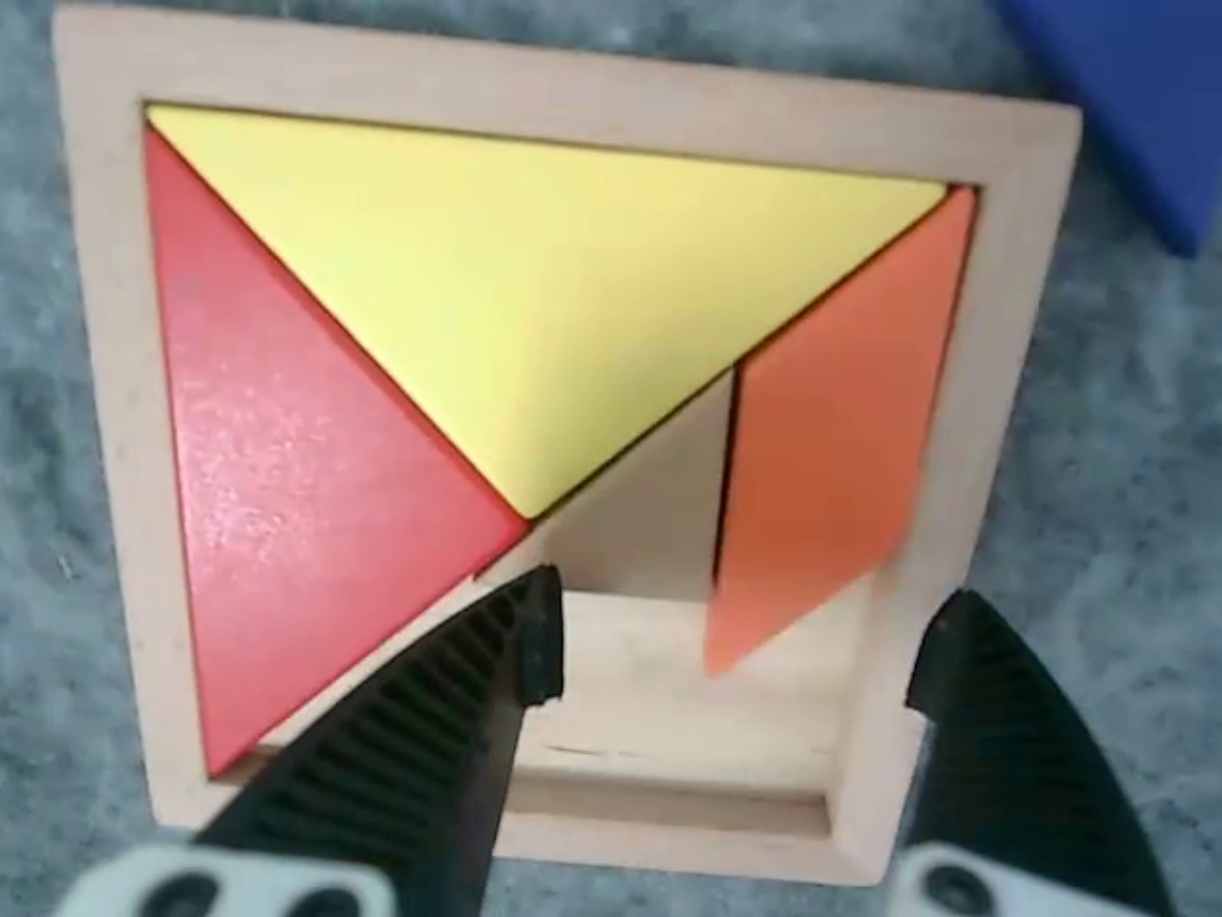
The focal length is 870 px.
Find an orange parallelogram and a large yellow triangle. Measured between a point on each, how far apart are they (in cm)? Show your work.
Orange parallelogram: at (831, 423), depth ≈ 12.1 cm
Large yellow triangle: at (535, 289), depth ≈ 11.6 cm
Gap in the image plane ≈ 4.5 cm
Depth gap = 12.1 - 11.6 = 0.5 cm
Distance = √(gap in the image plane² + depth gap²) = √(4.5² + 0.5²) = 4.5 cm
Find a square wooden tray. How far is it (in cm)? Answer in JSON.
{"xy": [575, 88], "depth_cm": 10.8}
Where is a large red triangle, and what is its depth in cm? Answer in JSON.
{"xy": [289, 478], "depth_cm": 12.7}
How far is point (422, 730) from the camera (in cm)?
9.3
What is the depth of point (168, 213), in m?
0.114
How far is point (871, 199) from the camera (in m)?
0.111
